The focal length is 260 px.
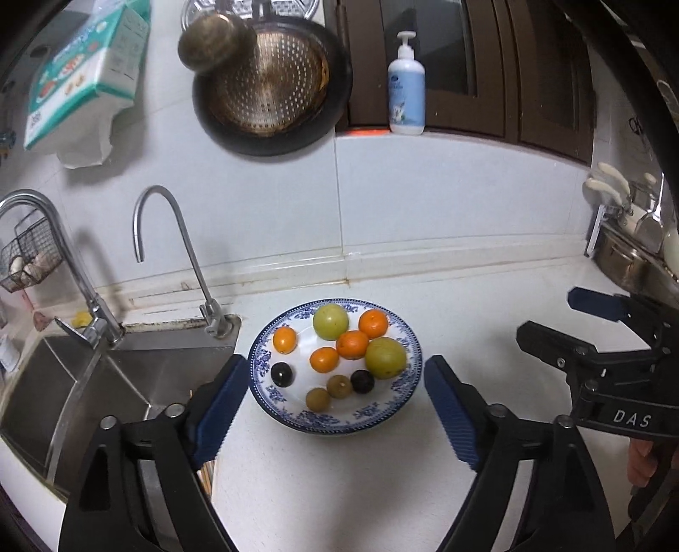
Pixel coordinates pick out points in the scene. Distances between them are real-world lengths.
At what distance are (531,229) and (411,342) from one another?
0.423 m

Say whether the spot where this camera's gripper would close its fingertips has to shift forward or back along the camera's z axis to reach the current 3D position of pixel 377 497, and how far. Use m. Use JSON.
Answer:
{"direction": "forward", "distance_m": 0.050}

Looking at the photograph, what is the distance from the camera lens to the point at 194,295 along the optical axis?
17.70 inches

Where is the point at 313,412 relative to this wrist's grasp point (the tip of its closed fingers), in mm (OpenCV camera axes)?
(-25, 99, 127)

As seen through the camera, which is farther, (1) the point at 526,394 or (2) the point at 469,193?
(2) the point at 469,193

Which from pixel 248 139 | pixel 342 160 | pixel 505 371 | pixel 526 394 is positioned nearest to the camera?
pixel 526 394

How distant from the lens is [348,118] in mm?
384

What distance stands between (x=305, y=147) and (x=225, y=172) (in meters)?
0.128

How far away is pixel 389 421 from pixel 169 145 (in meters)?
0.490

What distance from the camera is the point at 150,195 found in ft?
1.131

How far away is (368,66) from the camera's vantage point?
32.4 cm

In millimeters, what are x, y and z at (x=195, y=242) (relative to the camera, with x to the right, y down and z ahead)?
(-251, -81, 409)

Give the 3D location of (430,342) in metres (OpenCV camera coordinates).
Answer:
(0.129, 0.074, 0.337)

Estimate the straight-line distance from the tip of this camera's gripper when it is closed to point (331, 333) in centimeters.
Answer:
20.9

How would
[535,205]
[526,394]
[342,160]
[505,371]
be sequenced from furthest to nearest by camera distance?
1. [535,205]
2. [342,160]
3. [505,371]
4. [526,394]

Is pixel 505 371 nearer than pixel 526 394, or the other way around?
pixel 526 394

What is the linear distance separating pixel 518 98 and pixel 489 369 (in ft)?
1.817

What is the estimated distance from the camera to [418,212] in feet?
1.388

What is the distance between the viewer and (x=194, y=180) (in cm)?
34.7

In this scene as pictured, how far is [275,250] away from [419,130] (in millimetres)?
319

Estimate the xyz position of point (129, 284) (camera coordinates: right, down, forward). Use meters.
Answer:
(-0.446, -0.008, 0.431)

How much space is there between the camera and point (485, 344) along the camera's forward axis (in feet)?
1.053

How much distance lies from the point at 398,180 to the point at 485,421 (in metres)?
0.390

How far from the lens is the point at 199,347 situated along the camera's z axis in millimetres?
378

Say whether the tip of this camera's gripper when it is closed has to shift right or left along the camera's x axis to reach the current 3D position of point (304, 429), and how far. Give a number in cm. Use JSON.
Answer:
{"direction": "left", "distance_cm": 3.2}

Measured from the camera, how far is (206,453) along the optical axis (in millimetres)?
64
